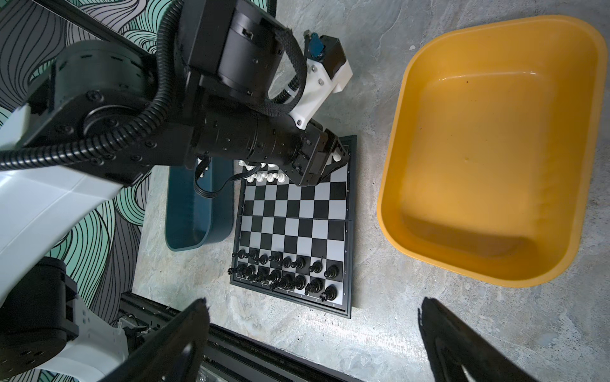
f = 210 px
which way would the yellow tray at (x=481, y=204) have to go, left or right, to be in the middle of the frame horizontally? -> left
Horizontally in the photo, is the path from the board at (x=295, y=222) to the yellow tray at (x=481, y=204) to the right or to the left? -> right
